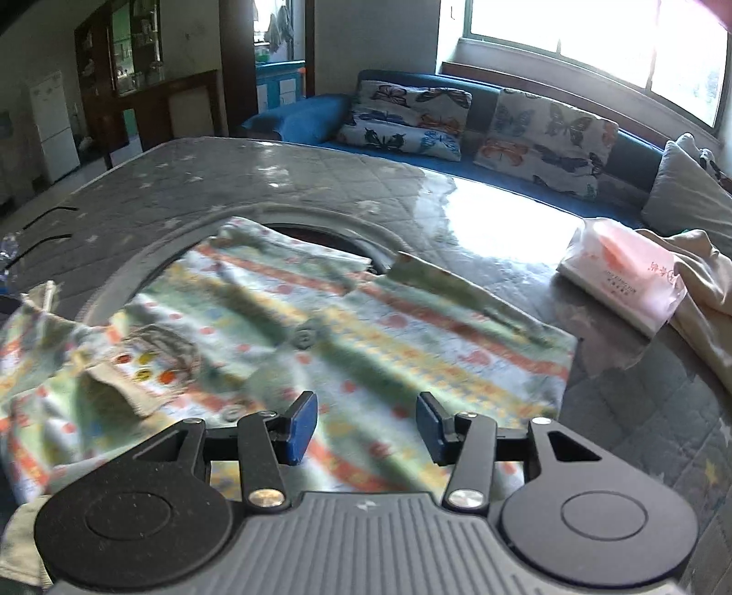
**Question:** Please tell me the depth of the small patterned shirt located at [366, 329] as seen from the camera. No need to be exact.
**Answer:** 23 centimeters.

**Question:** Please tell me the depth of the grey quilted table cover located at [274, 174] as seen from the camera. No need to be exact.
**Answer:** 43 centimeters.

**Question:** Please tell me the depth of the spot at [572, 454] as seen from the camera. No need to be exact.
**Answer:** 7 centimeters.

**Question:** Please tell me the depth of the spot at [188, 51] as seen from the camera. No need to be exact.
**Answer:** 184 centimeters.

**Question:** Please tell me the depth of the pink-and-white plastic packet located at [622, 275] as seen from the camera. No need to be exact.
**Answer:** 24 centimeters.

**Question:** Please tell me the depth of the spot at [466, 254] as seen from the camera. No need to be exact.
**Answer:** 31 centimeters.

